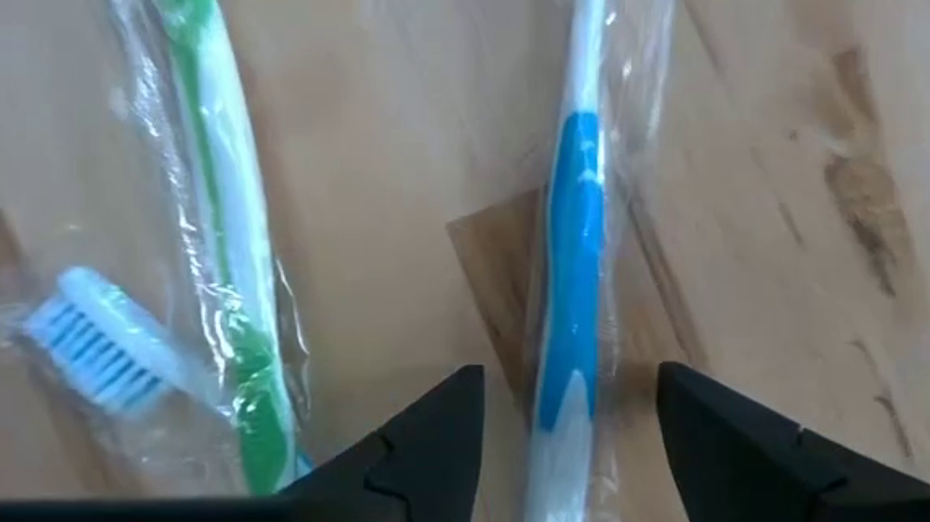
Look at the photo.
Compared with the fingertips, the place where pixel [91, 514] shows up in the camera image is lower.
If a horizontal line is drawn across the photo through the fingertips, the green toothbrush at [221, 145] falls above it.
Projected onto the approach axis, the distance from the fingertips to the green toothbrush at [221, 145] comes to 0.5 inches.
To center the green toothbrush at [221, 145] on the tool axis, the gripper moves 2.9 inches left and 1.8 inches up.
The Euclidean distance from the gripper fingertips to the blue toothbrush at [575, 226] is 1.3 inches.
